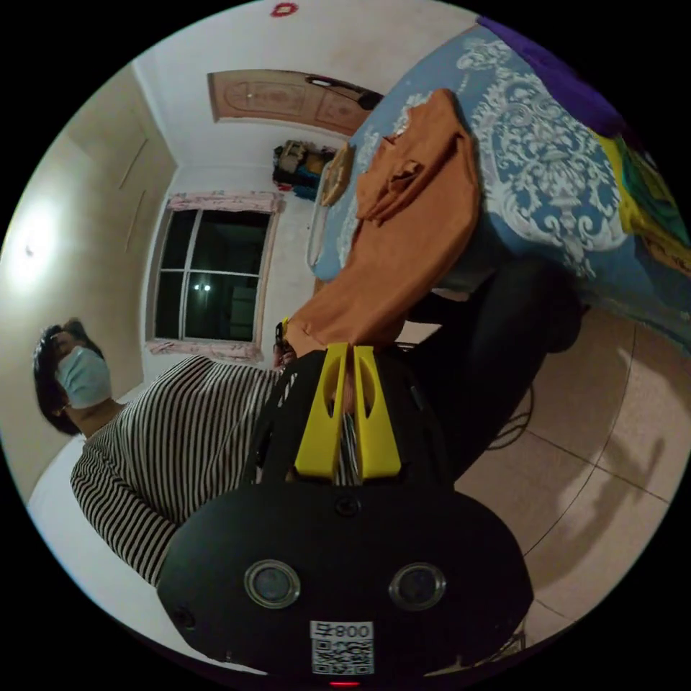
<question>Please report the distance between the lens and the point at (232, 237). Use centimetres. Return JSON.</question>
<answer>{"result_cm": 321.2}</answer>
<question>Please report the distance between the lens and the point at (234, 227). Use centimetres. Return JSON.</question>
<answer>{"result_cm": 316.4}</answer>
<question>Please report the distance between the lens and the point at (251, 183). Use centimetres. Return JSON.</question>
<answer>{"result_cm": 276.9}</answer>
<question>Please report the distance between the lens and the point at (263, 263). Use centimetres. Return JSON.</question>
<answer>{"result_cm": 339.6}</answer>
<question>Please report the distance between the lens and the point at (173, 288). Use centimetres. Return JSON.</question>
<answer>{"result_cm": 301.8}</answer>
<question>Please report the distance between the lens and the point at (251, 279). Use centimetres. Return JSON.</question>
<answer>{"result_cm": 356.3}</answer>
